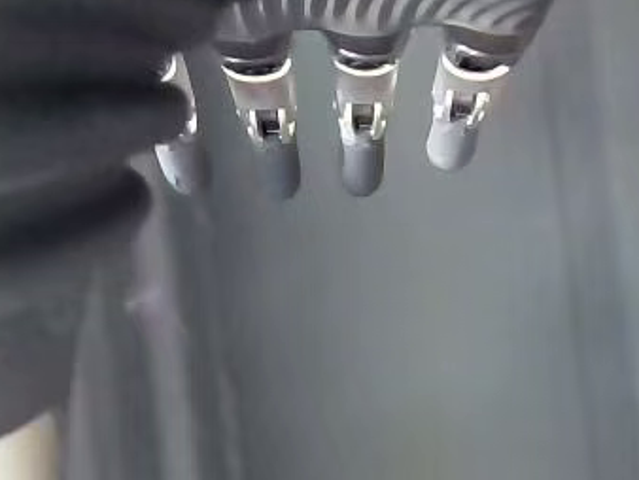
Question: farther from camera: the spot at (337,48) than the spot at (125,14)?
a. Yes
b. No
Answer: a. Yes

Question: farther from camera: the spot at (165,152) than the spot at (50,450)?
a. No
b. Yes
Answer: b. Yes

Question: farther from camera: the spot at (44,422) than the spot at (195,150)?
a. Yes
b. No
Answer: b. No

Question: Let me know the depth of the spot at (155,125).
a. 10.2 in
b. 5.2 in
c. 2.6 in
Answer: c. 2.6 in

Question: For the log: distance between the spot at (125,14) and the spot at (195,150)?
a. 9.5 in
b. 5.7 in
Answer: b. 5.7 in

